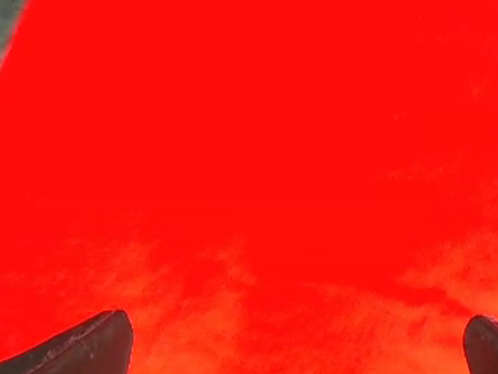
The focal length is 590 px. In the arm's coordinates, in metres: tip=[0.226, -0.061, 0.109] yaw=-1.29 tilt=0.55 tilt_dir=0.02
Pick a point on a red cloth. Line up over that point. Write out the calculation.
Red cloth: pixel (311, 129)
Where the gripper would land: (261, 225)
Error right in the image: about 0.019 m
Error up in the image: about 0.038 m
Image right, in the arm's axes = (cos(yaw), sin(yaw)) = (cos(-1.29), sin(-1.29)) = (0.277, -0.961)
Image up, in the arm's axes = (-sin(yaw), cos(yaw)) = (0.961, 0.277)
Move = error right * image right + error up * image up = 0.019 * (0.277, -0.961) + 0.038 * (0.961, 0.277) = (0.042, -0.008) m
Goal = tip + move = (0.226, -0.061) + (0.042, -0.008) = (0.268, -0.069) m
Length of the move = sqrt(0.042^2 + (-0.008)^2) = 0.043 m
Lined up before the move (within 0.02 m)? 0.043 >= 0.02, so no
